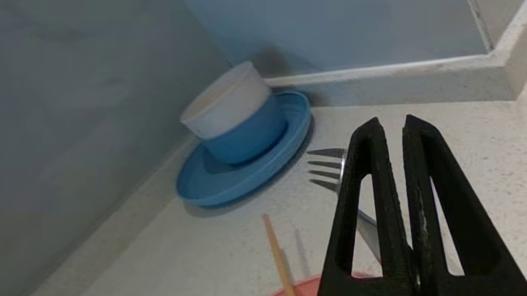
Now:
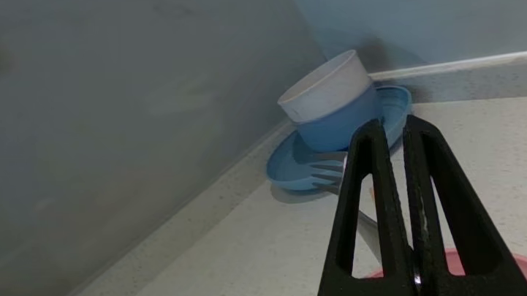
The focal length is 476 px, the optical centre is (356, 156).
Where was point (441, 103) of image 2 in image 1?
[338, 107]
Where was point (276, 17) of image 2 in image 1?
[173, 27]
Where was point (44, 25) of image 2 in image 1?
out of view
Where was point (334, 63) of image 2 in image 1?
[231, 77]
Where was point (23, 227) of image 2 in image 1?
out of view
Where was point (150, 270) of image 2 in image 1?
[69, 295]
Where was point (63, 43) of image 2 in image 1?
out of view
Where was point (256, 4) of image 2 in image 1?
[150, 15]
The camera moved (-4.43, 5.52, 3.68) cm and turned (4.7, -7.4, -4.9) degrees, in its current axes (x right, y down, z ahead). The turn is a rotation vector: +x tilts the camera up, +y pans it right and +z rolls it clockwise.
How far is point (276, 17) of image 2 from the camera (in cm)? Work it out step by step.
In image 1: (173, 27)
Lens distortion: small
Corrected for the turn = (173, 27) rotated by (-4.7, 7.4, 4.9) degrees = (253, 60)
Parallax in y = 60 - 17 = 43 px
Pixels from centre = 60 - 156 = -96 px
Depth = (focal length · move down - pixels from centre · move ahead) / parallax = (476 · 5.52 - (-96) · 3.68) / 43 = (2627.52 - (-353.28)) / 43 = 2980.8 / 43 = 69.3 cm
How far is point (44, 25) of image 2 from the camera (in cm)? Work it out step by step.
In image 1: out of view, so can't triangulate
Depth ≈ 52.2 cm
